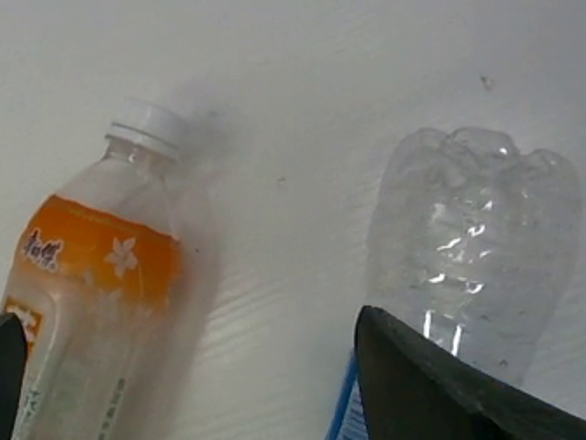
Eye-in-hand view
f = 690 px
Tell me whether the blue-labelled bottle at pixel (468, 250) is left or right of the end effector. Right
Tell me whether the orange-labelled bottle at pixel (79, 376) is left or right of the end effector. Left
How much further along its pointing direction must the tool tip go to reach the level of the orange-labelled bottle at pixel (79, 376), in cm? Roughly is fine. Around 4 centimeters
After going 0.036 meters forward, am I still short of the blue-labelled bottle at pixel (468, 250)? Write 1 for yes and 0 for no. 1
